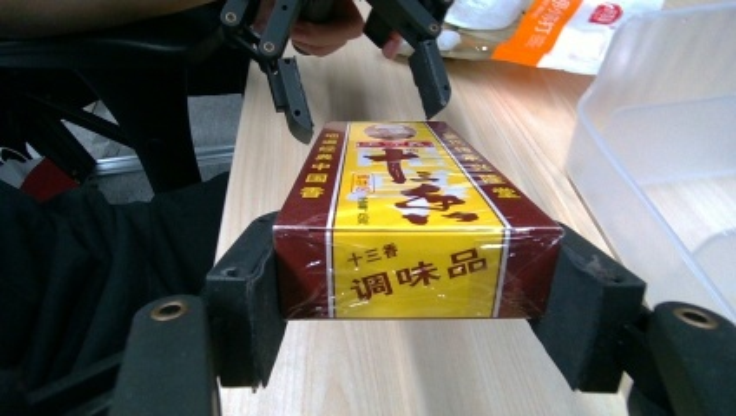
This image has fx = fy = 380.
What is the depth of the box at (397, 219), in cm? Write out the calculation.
Real span ≈ 5.6 cm
Endpoints: (276, 221), (549, 218)
Span in pixels = sqrt((549 - 276)^2 + (221 - 218)^2) = 273 px
Depth = focal length * real span / span in pixels = 380 * 5.6 / 273 = 7.8 cm
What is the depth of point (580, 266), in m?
0.070
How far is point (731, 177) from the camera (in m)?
0.237
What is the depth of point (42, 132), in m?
1.107
